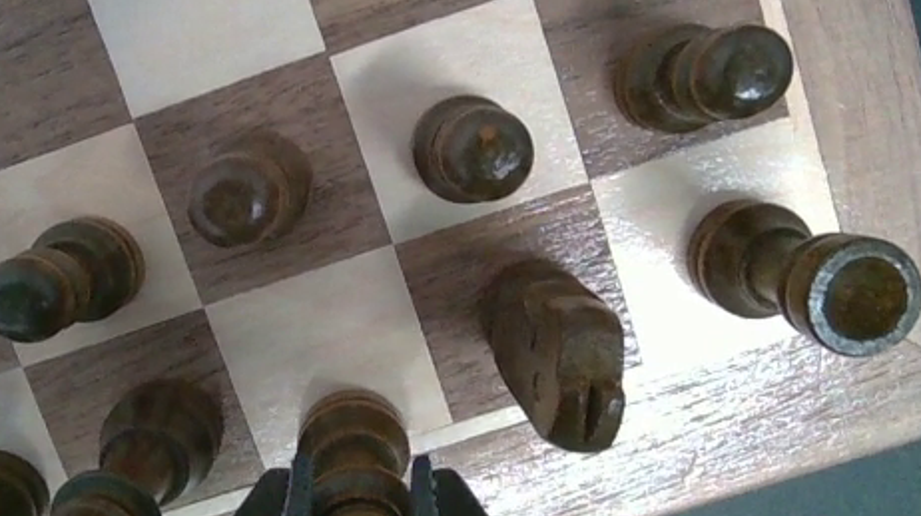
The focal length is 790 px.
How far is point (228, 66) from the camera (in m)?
0.12
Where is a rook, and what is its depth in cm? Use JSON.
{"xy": [806, 279], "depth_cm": 8.8}
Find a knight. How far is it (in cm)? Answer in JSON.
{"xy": [557, 351], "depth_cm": 8.5}
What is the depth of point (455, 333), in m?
0.12
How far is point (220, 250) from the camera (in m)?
0.12
